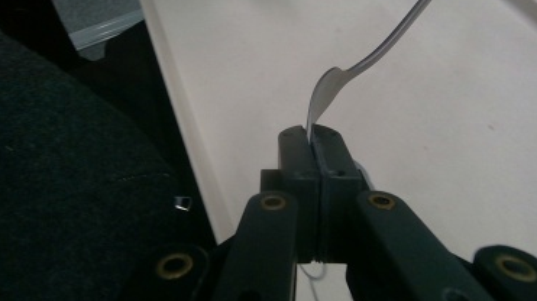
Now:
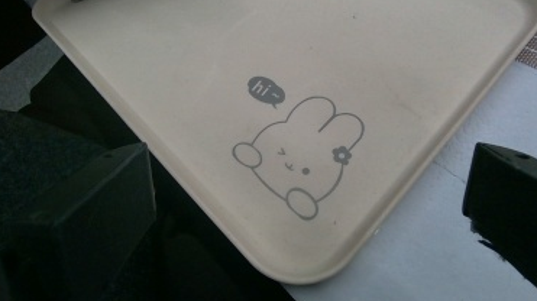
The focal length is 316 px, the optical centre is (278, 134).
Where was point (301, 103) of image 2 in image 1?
hidden
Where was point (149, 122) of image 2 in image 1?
[214, 161]
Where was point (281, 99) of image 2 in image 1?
hidden
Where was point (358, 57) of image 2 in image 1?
[479, 184]
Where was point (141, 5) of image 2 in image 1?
[247, 5]
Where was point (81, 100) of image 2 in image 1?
[152, 79]
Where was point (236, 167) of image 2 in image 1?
hidden
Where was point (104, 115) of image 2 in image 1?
[169, 110]
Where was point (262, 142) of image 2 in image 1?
hidden
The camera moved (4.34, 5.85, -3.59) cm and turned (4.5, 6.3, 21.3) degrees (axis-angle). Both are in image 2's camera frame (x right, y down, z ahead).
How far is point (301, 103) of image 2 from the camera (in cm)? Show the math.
Same point in image 1: hidden, so can't triangulate
Depth by eye ≈ 21.4 cm
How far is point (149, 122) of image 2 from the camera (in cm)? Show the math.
Same point in image 1: (214, 161)
Lens distortion: small
Corrected for the turn = (214, 161) rotated by (-4.5, -6.3, -21.3) degrees = (196, 216)
Shift in y = 216 - 122 = 94 px
Pixels from centre = 216 - 134 = 82 px
Depth = (focal length × move down - pixels from centre × move ahead) / shift = (316 × 5.85 - 82 × (-3.59)) / 94 = (1848.6 - (-294.38)) / 94 = 2142.98 / 94 = 22.8 cm
